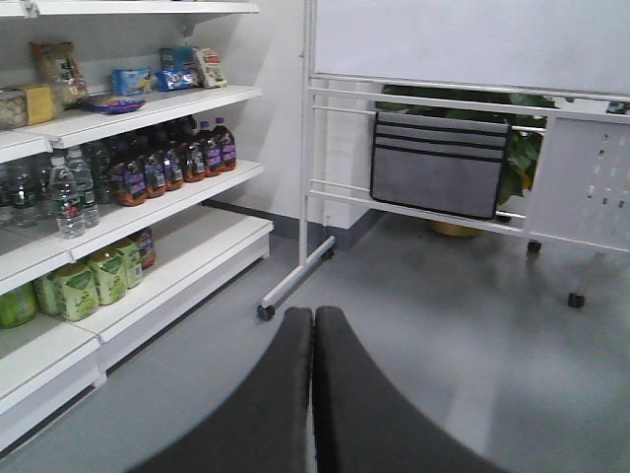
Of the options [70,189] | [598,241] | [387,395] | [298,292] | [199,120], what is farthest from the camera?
[199,120]

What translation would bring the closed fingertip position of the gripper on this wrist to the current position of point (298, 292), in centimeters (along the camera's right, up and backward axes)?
(-5.4, -22.4, -161.3)

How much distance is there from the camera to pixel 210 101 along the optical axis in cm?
165.2

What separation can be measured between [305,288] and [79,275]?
28.96 inches

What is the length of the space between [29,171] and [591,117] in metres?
1.542

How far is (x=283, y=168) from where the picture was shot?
87.48 inches

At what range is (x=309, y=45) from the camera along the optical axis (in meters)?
1.571

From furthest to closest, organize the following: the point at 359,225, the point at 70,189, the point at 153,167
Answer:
1. the point at 359,225
2. the point at 153,167
3. the point at 70,189

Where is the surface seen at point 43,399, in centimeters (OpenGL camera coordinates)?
(-68.7, -45.5, -125.1)

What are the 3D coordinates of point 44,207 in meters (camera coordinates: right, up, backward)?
(-0.795, 0.040, -1.456)

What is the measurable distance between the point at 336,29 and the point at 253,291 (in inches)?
36.43

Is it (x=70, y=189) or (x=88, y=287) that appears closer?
(x=70, y=189)

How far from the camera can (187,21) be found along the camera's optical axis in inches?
77.48

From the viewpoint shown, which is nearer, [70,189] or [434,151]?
[70,189]

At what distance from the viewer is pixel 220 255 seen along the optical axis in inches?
71.60

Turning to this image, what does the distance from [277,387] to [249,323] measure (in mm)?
1533

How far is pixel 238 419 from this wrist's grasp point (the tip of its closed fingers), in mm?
47

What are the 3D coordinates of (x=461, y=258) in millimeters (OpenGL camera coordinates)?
(655, -168, -2176)

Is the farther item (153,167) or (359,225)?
(359,225)

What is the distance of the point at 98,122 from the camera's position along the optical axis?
1329 millimetres

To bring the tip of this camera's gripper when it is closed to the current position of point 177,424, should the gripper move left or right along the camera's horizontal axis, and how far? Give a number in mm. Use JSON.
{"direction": "left", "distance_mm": 337}

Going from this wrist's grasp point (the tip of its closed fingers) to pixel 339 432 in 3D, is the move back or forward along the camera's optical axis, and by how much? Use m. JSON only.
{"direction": "back", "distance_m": 0.050}

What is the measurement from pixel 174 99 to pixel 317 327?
1673mm

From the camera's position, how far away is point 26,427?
1226mm

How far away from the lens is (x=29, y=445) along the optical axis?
121.3cm

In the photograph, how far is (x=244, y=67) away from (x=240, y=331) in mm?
1172

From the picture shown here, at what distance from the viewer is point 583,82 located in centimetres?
127.6
